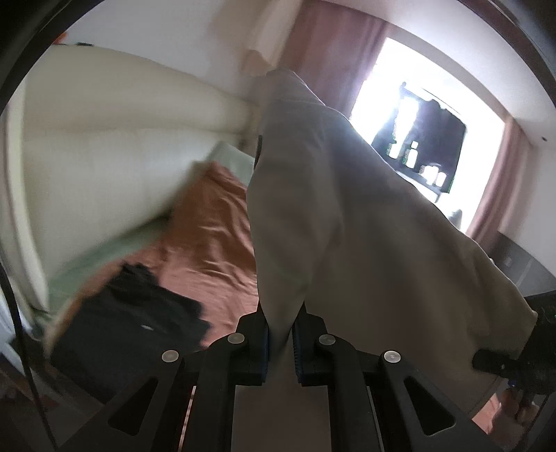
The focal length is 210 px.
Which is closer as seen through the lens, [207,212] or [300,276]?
[300,276]

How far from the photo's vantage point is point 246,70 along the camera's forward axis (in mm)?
1135

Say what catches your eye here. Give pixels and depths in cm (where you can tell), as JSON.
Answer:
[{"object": "cream padded headboard", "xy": [104, 139]}, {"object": "large beige garment", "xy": [348, 222], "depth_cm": 14.6}, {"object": "black garment", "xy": [139, 313], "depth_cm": 40.2}]

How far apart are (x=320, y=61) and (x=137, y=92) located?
136.5 centimetres

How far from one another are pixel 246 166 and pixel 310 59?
105.5cm

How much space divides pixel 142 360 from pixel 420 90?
2754mm

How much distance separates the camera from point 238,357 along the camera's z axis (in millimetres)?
71

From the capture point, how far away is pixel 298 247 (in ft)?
0.36

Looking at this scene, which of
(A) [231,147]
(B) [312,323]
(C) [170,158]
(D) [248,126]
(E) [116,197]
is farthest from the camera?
(D) [248,126]

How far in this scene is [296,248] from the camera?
0.363 feet

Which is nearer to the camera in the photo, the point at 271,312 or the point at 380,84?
the point at 271,312

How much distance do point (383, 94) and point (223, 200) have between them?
6.279 ft

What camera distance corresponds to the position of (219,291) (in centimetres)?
65.4

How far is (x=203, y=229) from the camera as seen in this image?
2.674 ft

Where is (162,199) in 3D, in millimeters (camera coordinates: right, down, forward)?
(-465, -157, 751)

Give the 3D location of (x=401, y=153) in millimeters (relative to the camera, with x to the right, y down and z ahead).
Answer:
(1261, -887, 1816)

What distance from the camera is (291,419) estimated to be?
8.5cm

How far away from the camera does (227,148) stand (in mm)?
1134
